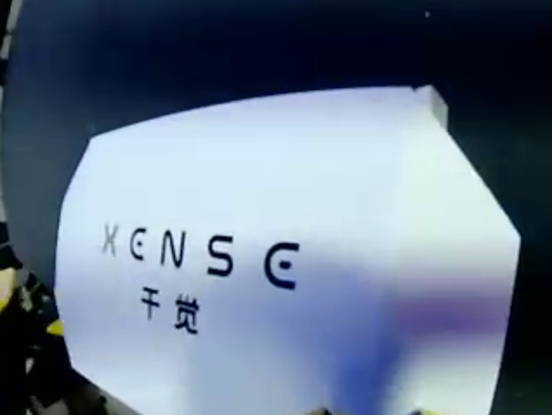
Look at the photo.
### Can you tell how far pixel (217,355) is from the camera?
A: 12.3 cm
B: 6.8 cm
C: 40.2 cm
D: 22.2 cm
A: 12.3 cm

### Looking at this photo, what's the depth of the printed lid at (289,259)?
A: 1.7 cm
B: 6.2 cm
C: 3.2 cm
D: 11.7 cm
D: 11.7 cm

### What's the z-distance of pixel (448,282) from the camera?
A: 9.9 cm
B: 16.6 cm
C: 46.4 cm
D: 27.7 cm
A: 9.9 cm

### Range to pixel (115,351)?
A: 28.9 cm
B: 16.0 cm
B: 16.0 cm

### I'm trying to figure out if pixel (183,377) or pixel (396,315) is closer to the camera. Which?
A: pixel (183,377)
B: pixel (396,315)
B: pixel (396,315)

